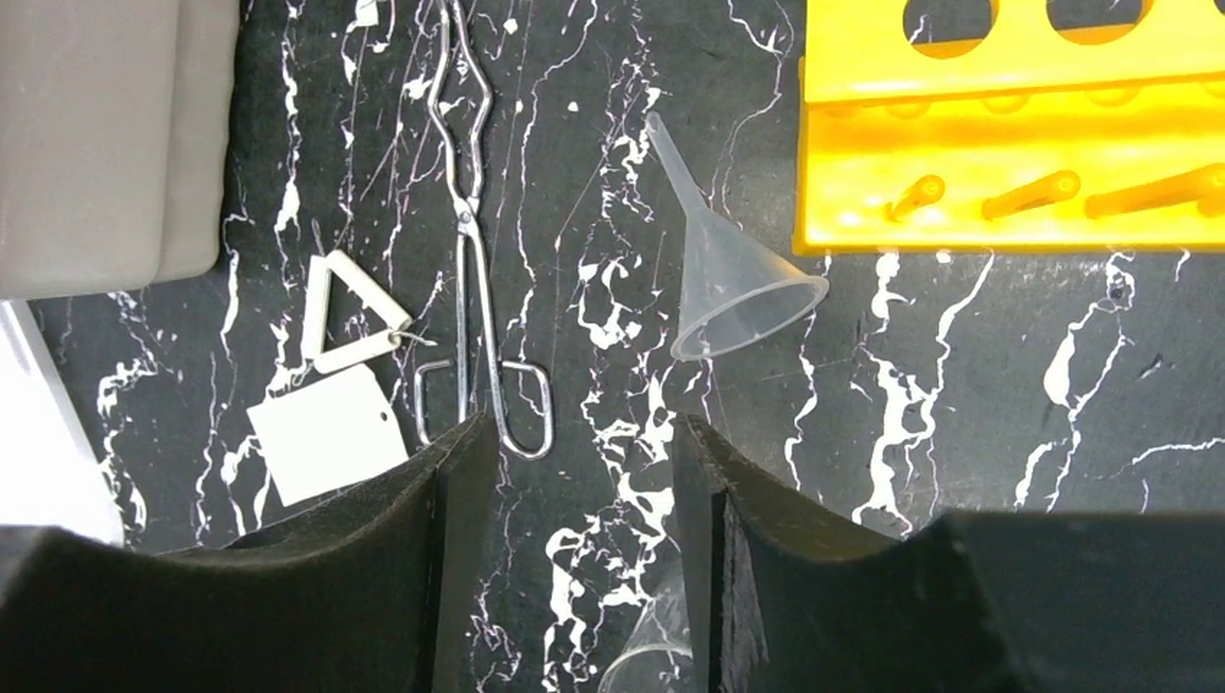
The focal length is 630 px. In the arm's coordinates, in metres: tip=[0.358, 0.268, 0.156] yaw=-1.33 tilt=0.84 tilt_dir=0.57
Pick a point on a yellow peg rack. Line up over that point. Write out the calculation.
Yellow peg rack: at (1027, 137)
Spot straight below the gripper: (697, 365)
Offset right in the image ~ 0.120 m
Offset up in the image ~ 0.086 m
Image right, in the arm's axes = (cos(yaw), sin(yaw)) = (cos(-1.33), sin(-1.33)) = (0.238, -0.971)
Image up, in the arm's axes = (-sin(yaw), cos(yaw)) = (0.971, 0.238)
Move = offset right * image right + offset up * image up = 0.120 * (0.238, -0.971) + 0.086 * (0.971, 0.238) = (0.112, -0.096) m
Target = tip + move = (0.358, 0.268) + (0.112, -0.096) = (0.470, 0.172) m
Distance to move = sqrt(0.112**2 + (-0.096)**2) = 0.148 m
Lined up before moving (within 0.02 m)? 0.148 >= 0.02, so no
